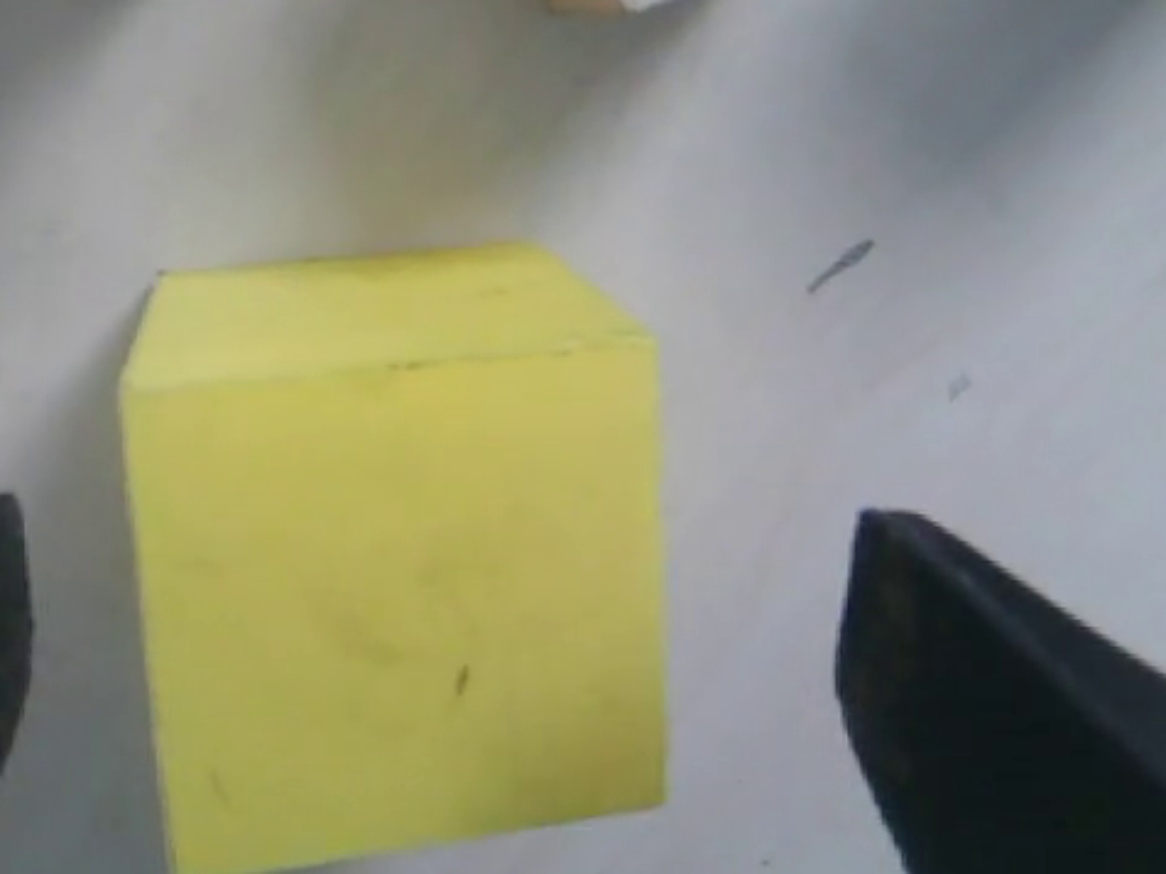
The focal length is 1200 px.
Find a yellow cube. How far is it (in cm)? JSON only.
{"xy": [398, 596], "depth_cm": 13.2}
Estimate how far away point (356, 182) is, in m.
0.18
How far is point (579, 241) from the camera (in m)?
0.19
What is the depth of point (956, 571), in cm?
10.2
